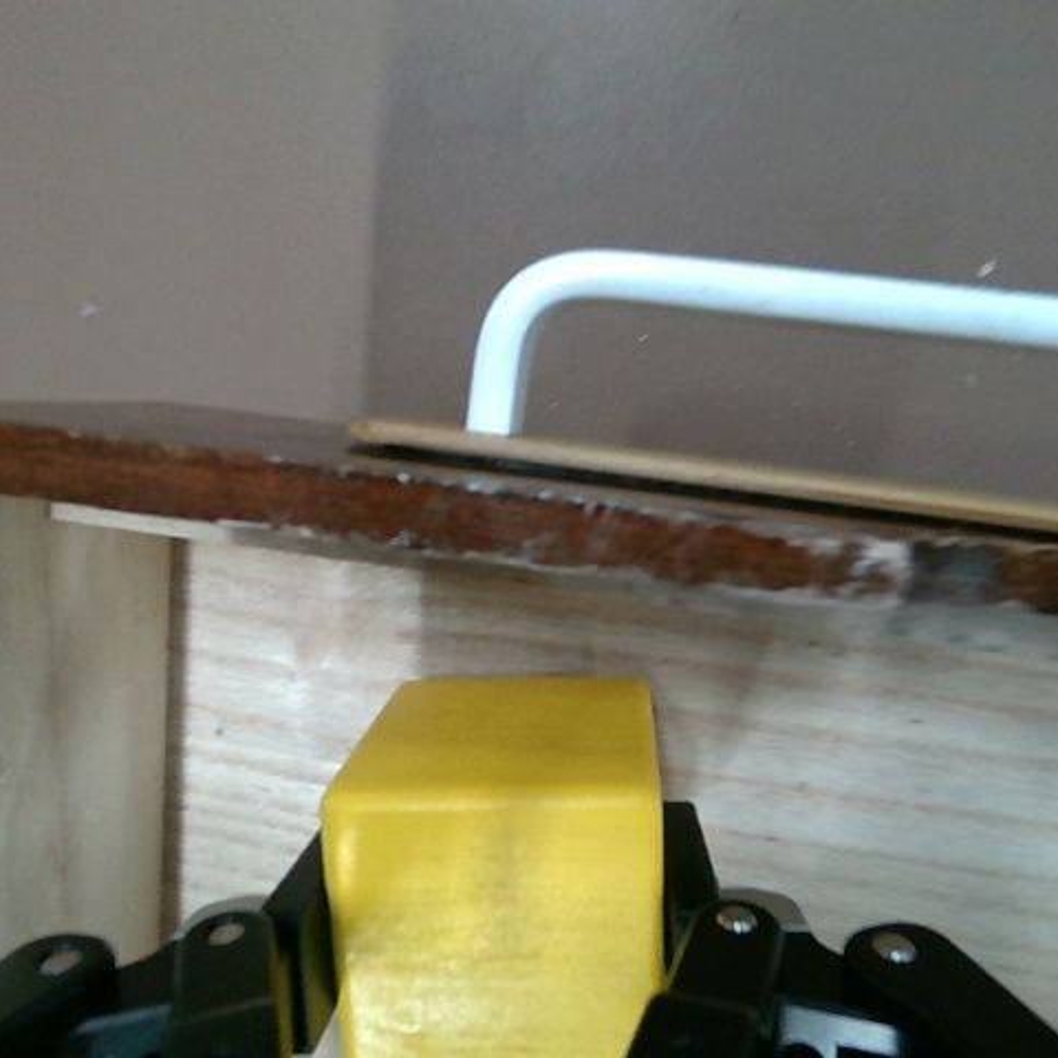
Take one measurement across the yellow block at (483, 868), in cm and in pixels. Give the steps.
True size ~ 5.0 cm
Edges: (323, 870), (662, 866)
Size in the image = sqrt((662 - 323)**2 + (870 - 866)**2) = 339 px
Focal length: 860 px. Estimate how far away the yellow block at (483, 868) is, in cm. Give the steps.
Depth = focal length * true size / size in the image = 860 * 5.0 / 339 = 12.7 cm
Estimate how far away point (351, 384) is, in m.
0.279
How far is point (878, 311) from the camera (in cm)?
13.4
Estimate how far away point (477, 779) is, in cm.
12.9
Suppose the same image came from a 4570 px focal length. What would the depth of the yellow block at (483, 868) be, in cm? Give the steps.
Depth = focal length * true size / size in the image = 4570 * 5.0 / 339 = 67.4 cm
